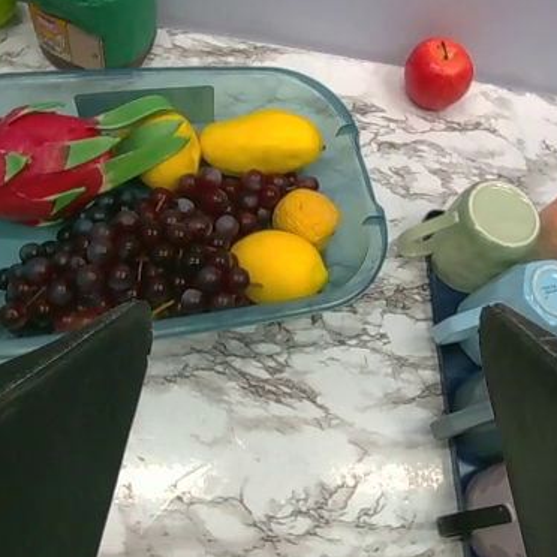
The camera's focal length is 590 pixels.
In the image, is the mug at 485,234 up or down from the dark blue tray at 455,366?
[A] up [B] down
A
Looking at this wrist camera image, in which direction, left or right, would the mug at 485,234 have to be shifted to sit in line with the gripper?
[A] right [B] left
B
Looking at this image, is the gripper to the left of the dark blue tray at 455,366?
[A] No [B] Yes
B
